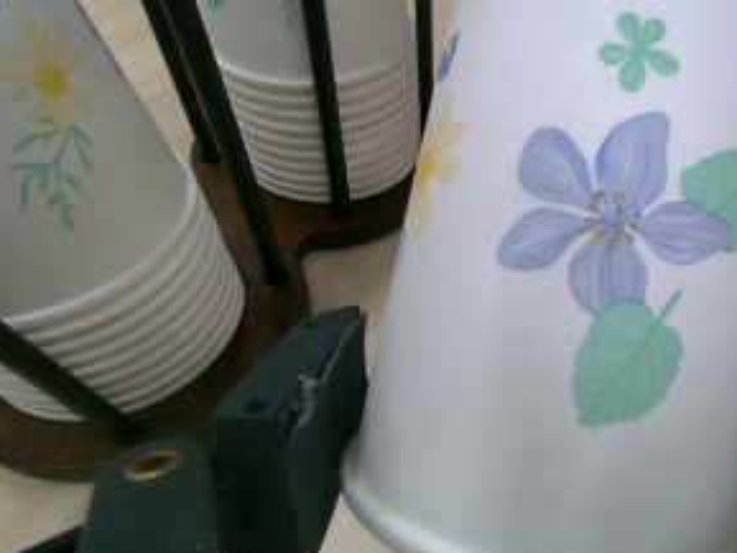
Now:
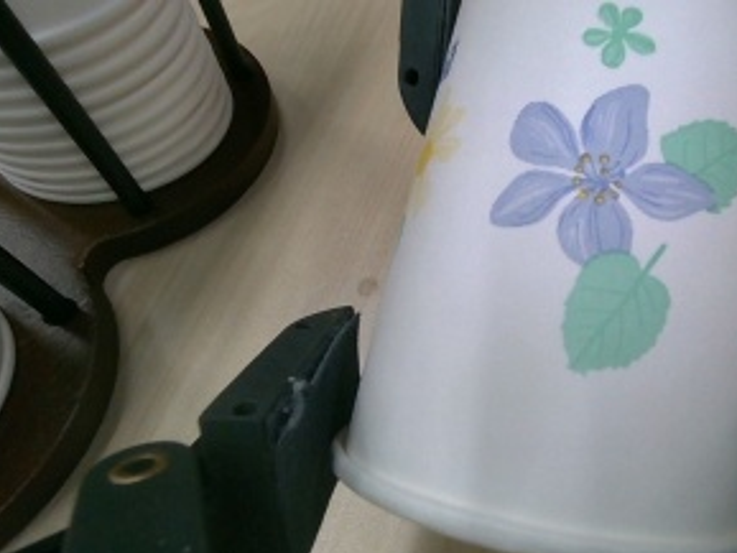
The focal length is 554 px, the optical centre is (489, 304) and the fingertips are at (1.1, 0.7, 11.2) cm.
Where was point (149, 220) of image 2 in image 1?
[348, 222]
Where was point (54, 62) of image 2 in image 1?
[340, 96]
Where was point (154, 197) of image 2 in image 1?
[355, 206]
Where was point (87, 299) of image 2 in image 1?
[296, 271]
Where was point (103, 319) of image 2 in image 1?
[303, 290]
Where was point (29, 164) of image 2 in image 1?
[280, 165]
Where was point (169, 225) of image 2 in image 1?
[358, 230]
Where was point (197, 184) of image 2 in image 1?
[388, 203]
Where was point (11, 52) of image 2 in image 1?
[319, 86]
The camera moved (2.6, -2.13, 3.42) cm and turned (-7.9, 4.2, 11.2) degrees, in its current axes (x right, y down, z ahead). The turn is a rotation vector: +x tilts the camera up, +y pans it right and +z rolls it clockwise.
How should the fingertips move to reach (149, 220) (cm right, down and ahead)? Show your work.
Same point in image 1: (348, 222)
Lens distortion: small
Without the rotation = (348, 222) rotated by (7.9, -4.2, -11.2) degrees = (278, 174)
Shift in x = 278 − 149 = 129 px
Pixels from centre = 278 − 489 = -211 px
Depth = (focal length × move right − pixels from centre × move ahead) / shift = (554 × 2.6 − (-211) × 3.42) / 129 = (1440.4 − (-721.62)) / 129 = 2162.02 / 129 = 16.8 cm
Right of the camera ≈ -10.5 cm
Down from the camera ≈ -2.6 cm
From the fingertips = (right, down, depth) − fingertips = (-10.5, -2.6, 16.8) − (1.1, 0.7, 11.2) = (-11.6, -3.3, 5.6) cm
Between the fingers? no
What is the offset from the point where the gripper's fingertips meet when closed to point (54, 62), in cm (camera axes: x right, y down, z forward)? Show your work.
Same point in image 1: (340, 96)
Lens distortion: small
Without the rotation = (340, 96) rotated by (7.9, -4.2, -11.2) degrees = (236, 38)
Shift in x = 236 − 54 = 182 px
Pixels from centre = 236 − 489 = -253 px
Depth = (focal length × move right − pixels from centre × move ahead) / shift = (554 × 2.6 − (-253) × 3.42) / 182 = (1440.4 − (-865.26)) / 182 = 2305.66 / 182 = 12.7 cm
Right of the camera = (x − centre x) × depth / focal length = (54 − 489) × 12.7 / 554 = -10.0 cm
Down from the camera = (y − centre y) × depth / focal length = (62 − 304) × 12.7 / 554 = -5.5 cm
From the fingertips = (right, down, depth) − fingertips = (-10.0, -5.5, 12.7) − (1.1, 0.7, 11.2) = (-11.1, -6.2, 1.5) cm
Between the fingers? no
